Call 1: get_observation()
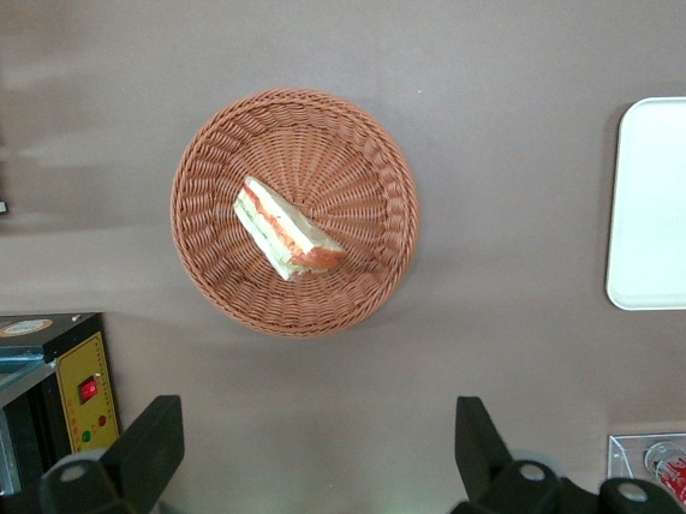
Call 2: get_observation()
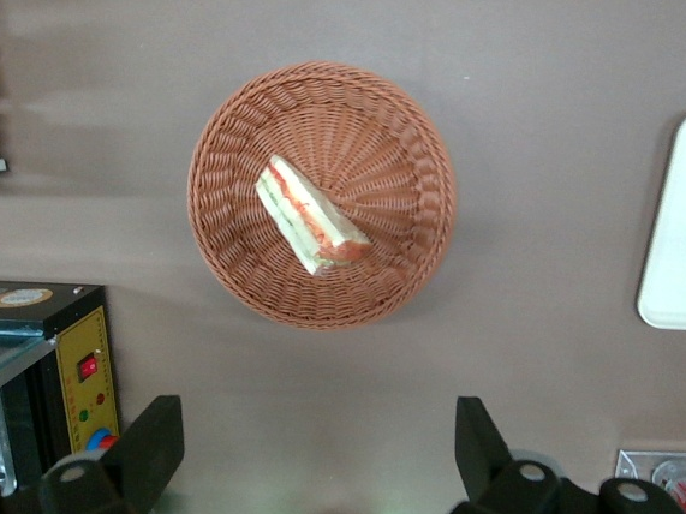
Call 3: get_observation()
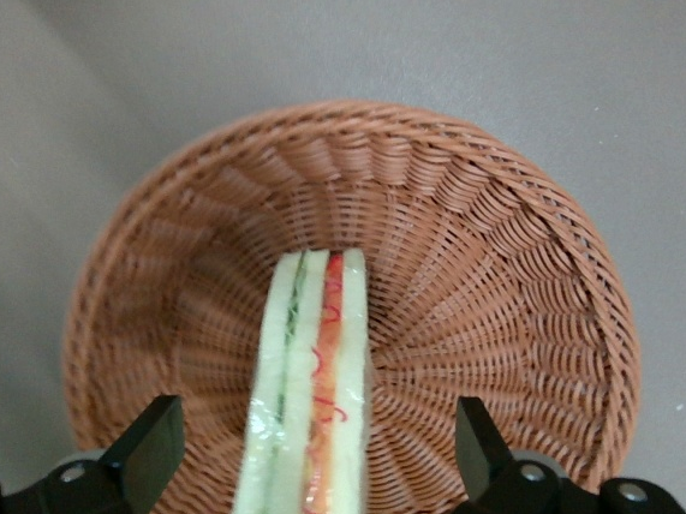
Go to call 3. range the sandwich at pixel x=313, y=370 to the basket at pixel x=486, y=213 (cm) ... 12
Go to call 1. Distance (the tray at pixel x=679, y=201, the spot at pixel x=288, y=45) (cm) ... 52
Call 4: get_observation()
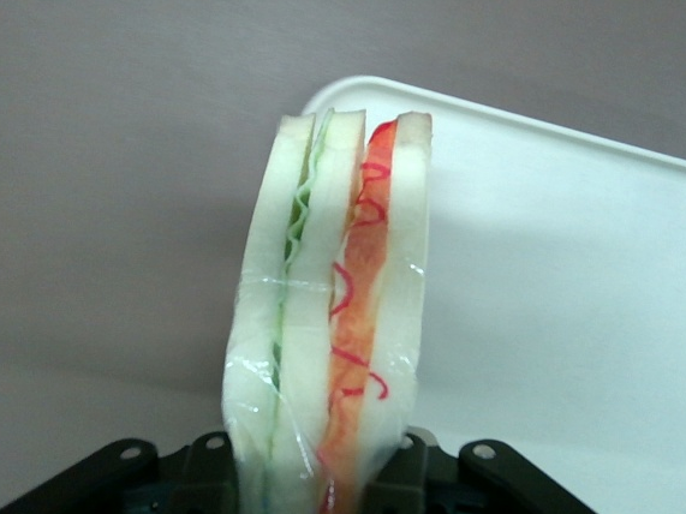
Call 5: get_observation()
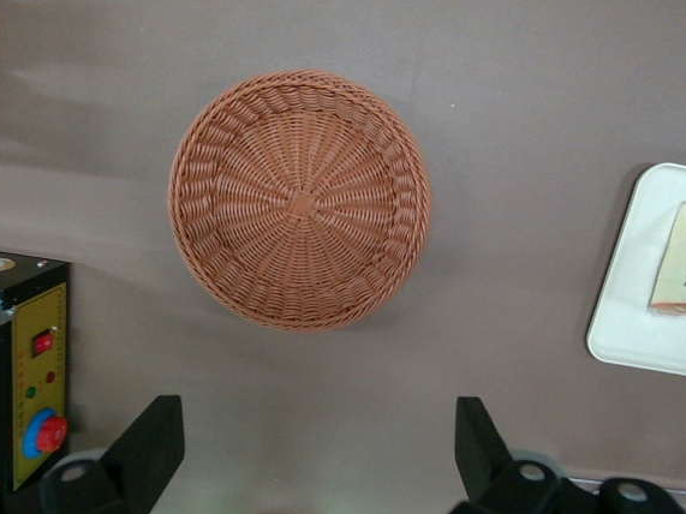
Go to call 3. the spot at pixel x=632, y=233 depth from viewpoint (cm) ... 27
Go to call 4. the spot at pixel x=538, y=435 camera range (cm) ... 28
